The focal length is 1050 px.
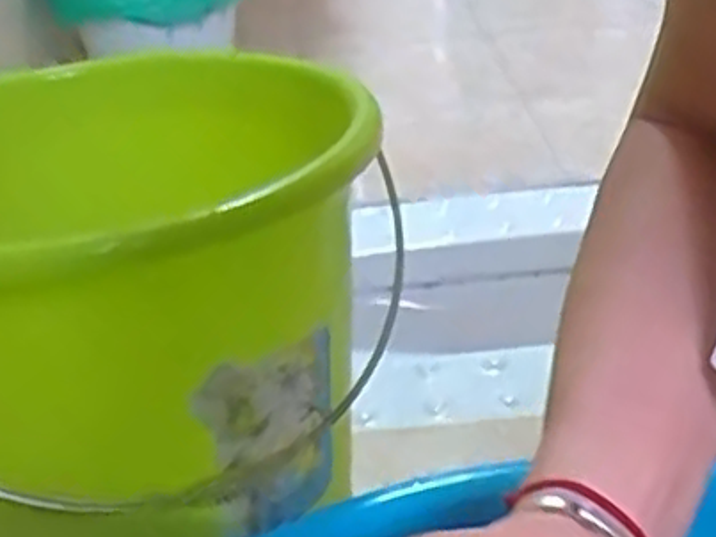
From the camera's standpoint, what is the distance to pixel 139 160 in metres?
0.867

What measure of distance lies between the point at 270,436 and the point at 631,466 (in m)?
0.272

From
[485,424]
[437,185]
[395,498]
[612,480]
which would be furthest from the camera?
[437,185]

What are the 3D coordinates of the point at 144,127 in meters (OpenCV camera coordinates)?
(-0.176, -0.116, 0.861)

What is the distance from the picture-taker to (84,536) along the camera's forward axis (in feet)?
1.760

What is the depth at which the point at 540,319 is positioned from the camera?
1.139m

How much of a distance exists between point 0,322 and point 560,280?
793 millimetres

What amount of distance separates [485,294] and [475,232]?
7.4 centimetres

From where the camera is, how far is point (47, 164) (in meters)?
0.767

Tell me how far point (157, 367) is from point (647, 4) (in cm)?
211.4

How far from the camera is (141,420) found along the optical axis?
0.538 meters

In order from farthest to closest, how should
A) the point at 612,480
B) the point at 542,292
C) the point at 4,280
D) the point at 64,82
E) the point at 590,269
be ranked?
the point at 542,292, the point at 64,82, the point at 4,280, the point at 590,269, the point at 612,480

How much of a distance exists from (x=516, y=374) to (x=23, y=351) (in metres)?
0.507

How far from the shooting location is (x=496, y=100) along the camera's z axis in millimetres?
1427

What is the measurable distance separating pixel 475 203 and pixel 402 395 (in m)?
0.369

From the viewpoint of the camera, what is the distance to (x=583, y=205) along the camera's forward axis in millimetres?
1178

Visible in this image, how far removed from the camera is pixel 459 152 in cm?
134.5

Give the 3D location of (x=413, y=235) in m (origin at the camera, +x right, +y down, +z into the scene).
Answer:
(0.059, -0.035, 1.130)

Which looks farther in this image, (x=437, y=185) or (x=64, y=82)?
(x=437, y=185)

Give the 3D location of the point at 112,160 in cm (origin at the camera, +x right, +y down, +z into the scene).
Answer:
(-19.6, -8.6, 83.7)

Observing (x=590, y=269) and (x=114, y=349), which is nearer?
(x=590, y=269)

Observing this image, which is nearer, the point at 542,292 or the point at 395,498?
the point at 395,498

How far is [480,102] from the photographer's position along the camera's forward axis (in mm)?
1442
